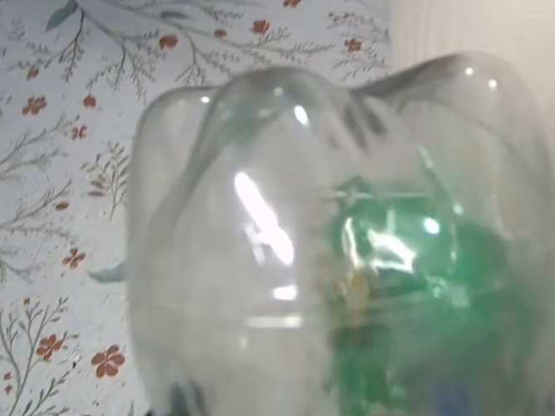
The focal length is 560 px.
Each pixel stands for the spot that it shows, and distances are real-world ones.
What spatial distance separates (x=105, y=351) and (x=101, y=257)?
0.06 metres

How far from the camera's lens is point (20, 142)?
0.43 m

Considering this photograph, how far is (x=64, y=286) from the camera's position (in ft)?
1.24

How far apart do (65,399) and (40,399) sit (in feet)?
0.04

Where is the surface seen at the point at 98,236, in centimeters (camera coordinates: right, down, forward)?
(-10.9, 1.2, 39.0)

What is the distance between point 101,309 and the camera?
369mm

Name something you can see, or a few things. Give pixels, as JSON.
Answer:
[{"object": "clear bottle", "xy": [348, 216]}]

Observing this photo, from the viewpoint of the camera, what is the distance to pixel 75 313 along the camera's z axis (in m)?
0.37

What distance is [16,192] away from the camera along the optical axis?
414 mm

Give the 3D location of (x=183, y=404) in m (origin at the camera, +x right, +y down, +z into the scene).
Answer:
(-0.013, 0.027, 0.095)

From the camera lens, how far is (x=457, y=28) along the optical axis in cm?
21.1

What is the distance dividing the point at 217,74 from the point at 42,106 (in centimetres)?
12.7

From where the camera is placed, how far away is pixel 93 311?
369mm

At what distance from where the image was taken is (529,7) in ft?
0.56
